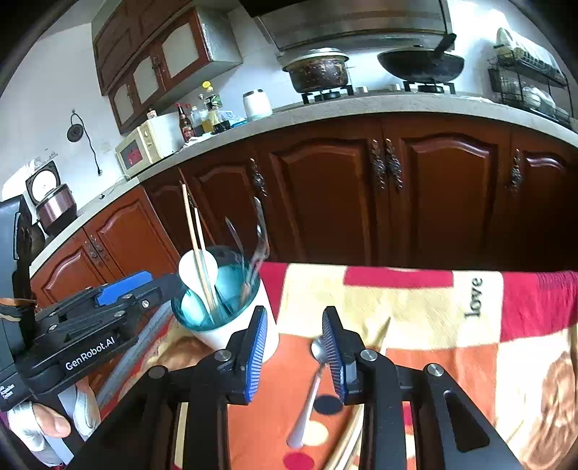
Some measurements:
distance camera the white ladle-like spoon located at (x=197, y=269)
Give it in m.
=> 0.284
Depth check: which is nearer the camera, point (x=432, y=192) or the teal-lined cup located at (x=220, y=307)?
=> teal-lined cup located at (x=220, y=307)
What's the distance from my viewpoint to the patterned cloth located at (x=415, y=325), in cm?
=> 25.5
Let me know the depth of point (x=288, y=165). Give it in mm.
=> 663
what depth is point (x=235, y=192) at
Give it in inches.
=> 31.9
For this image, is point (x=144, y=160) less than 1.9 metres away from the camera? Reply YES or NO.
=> YES
